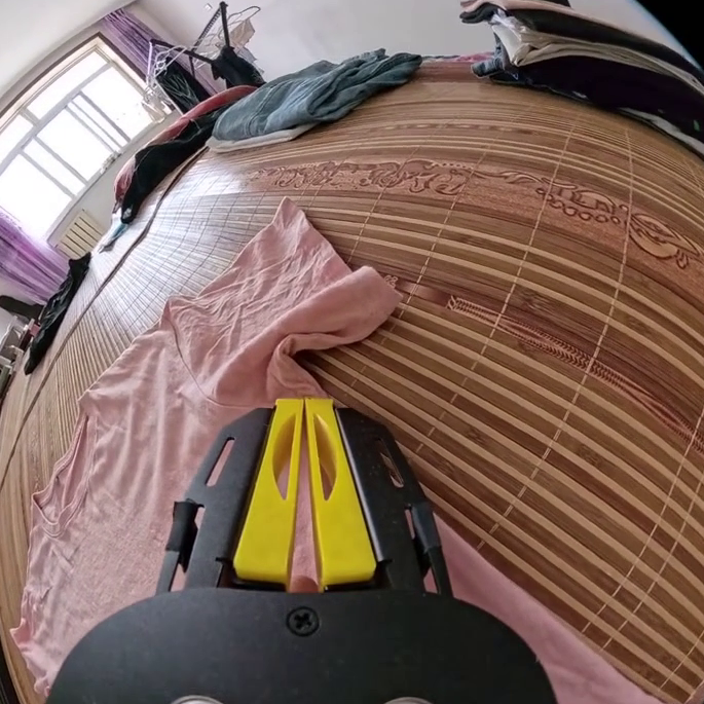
Of pixel 182,242 and pixel 445,608, the one nearer the lens is pixel 445,608.
Between pixel 445,608 and pixel 182,242, the distance is 0.620 m.
From the viewpoint of this photo, pixel 107,539 is 0.218 m away.
Between pixel 503,205 and pixel 206,361, the greater distance from the camera belongs to pixel 206,361.
The camera is separated from pixel 454,309 by 0.220 m.
Relative to the camera, pixel 215,361 sits at a depth of 0.293 m.
